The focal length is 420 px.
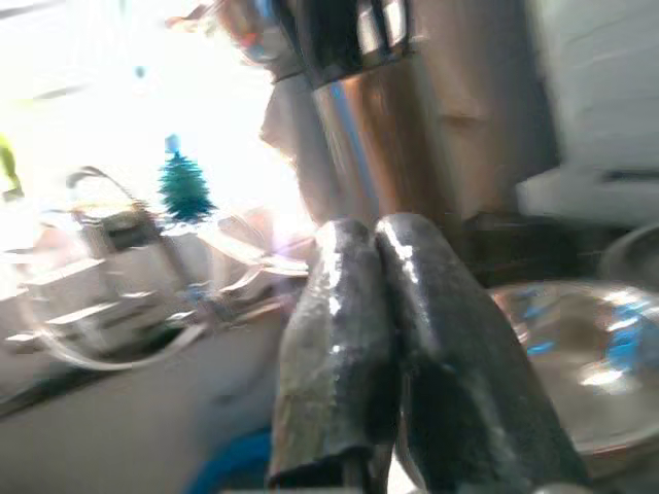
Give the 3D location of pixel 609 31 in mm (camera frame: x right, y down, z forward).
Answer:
(290, -214, 416)

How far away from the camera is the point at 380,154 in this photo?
36.8cm

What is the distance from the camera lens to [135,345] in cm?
52.0

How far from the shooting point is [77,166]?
1.720 ft

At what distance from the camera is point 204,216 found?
40.5 cm

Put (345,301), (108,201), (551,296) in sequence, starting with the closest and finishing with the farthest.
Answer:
(345,301)
(551,296)
(108,201)

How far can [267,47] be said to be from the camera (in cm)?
44.0

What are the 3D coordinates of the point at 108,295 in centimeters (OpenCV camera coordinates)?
(-30.7, 8.1, 55.7)

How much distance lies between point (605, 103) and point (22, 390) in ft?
2.541

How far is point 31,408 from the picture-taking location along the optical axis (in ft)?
1.635

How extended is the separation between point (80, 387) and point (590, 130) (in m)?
0.700

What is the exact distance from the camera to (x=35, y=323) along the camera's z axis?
1.708ft

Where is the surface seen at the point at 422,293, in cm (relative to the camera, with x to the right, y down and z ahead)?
(1.4, 0.9, 6.2)

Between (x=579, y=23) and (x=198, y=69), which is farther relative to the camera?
(x=198, y=69)

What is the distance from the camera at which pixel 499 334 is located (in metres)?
0.061

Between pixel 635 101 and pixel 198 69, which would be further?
pixel 198 69

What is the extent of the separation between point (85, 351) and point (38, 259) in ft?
0.422

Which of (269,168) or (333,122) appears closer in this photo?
(333,122)

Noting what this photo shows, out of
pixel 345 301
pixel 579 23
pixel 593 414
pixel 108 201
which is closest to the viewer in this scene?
pixel 345 301

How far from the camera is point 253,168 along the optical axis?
57.3cm

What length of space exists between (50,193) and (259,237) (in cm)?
26.8

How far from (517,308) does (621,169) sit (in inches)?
12.01

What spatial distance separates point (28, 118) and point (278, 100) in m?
0.342
